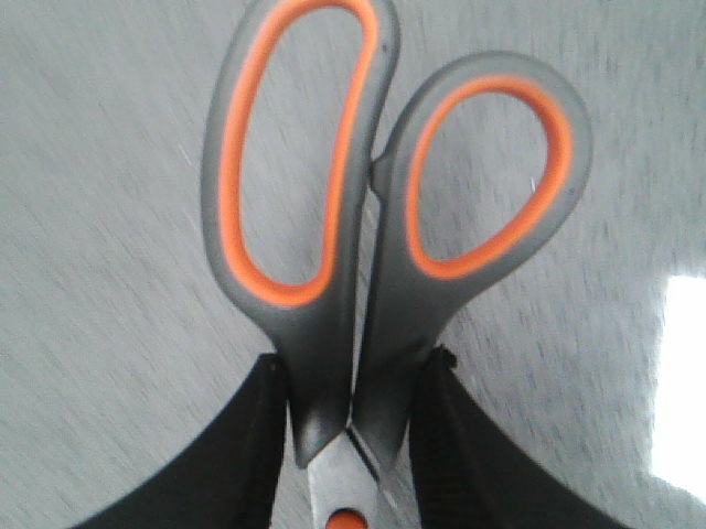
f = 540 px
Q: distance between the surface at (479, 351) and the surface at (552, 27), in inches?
6.1

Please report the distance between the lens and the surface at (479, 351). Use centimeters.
24.5

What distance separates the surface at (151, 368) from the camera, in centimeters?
29.6

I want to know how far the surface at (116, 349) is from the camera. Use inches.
12.0

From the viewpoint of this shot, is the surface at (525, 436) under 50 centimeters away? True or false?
True.

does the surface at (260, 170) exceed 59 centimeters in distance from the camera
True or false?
False.

